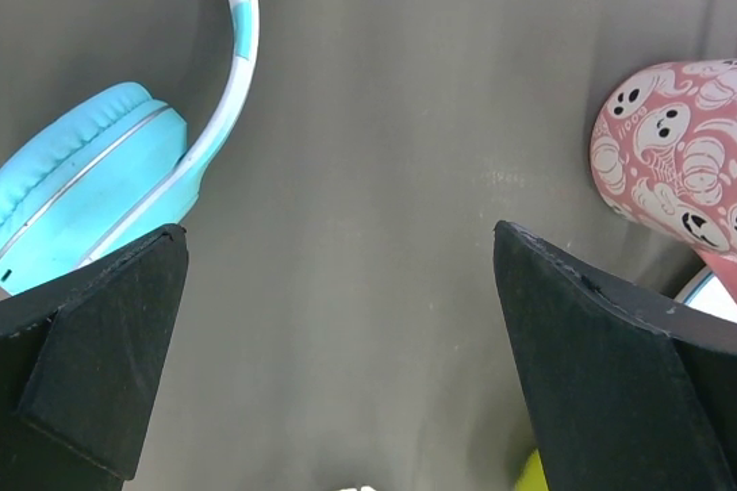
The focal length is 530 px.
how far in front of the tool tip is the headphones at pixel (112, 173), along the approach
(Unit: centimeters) 3 cm
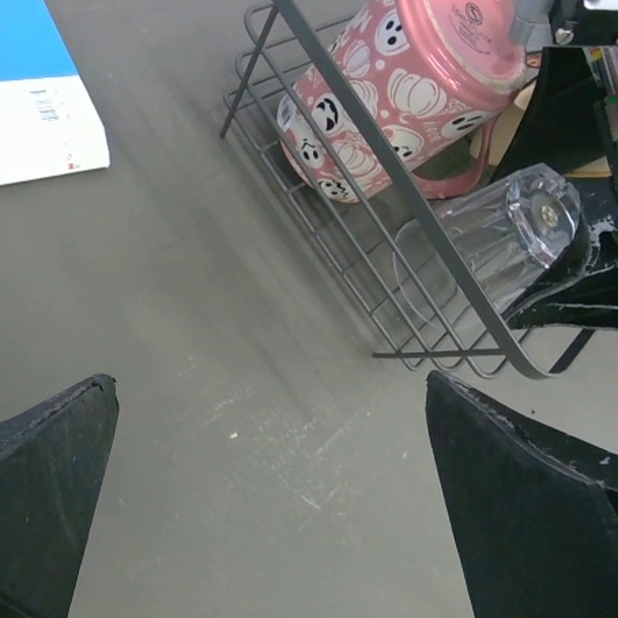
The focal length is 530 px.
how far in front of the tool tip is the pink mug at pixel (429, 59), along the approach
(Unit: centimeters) 16 cm
